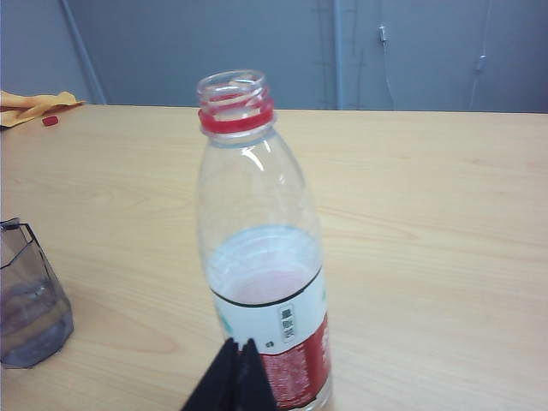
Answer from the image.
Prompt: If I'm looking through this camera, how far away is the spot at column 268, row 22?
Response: 1888mm

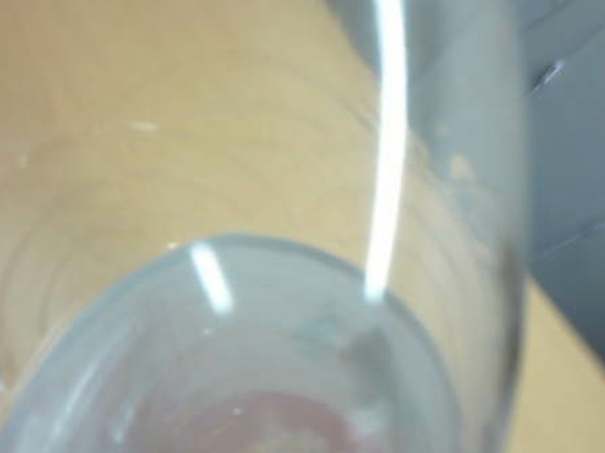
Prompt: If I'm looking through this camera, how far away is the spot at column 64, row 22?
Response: 347mm

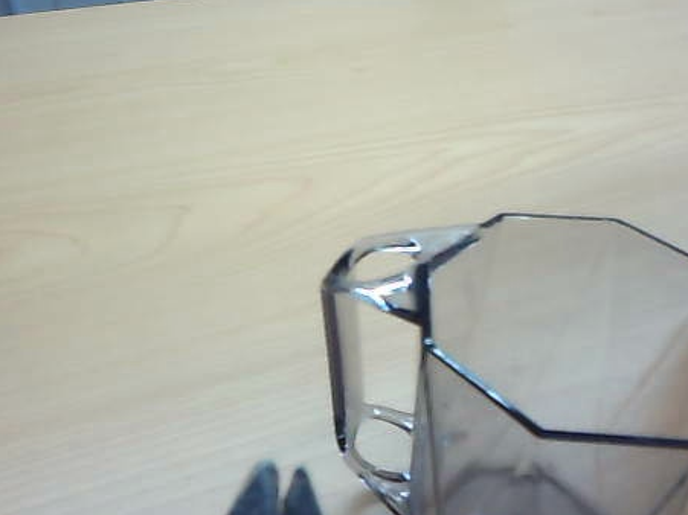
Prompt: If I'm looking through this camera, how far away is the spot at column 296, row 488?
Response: 244mm

